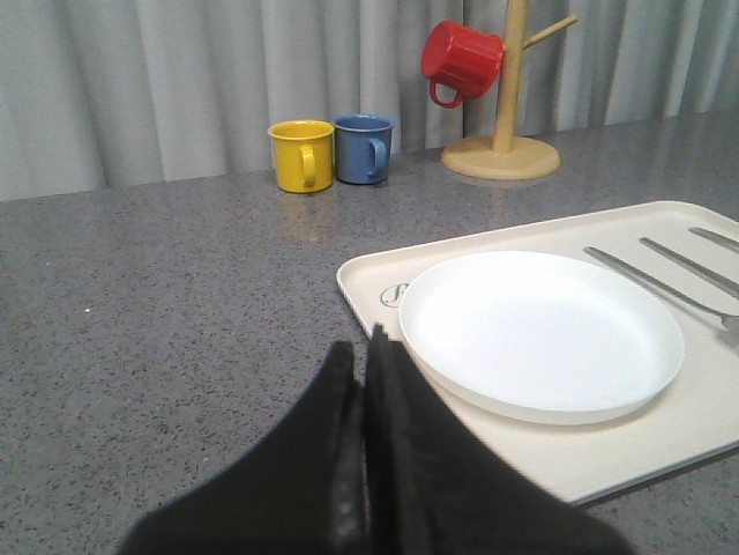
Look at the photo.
**Question:** What's the distance from my viewpoint to the surface at column 344, row 135? Reply in plain English.
**Answer:** The depth is 65.8 centimetres.

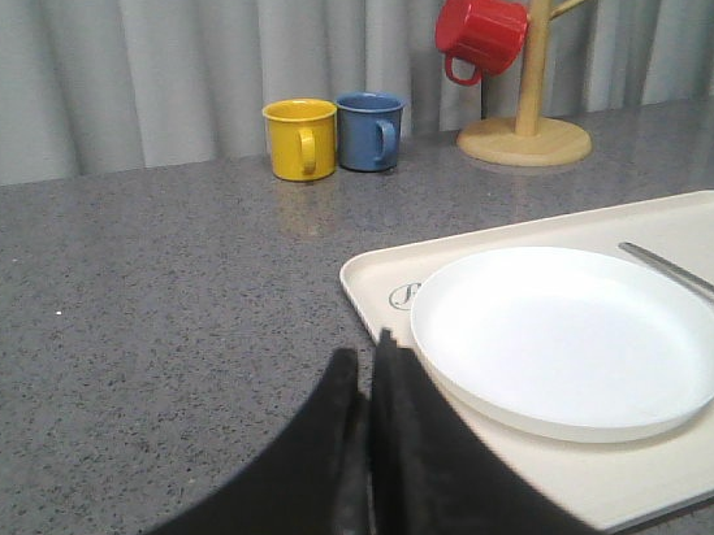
**Question:** What's the distance from my viewpoint to the surface at column 291, row 438? Reply in plain English.
**Answer:** The depth is 8.8 centimetres.

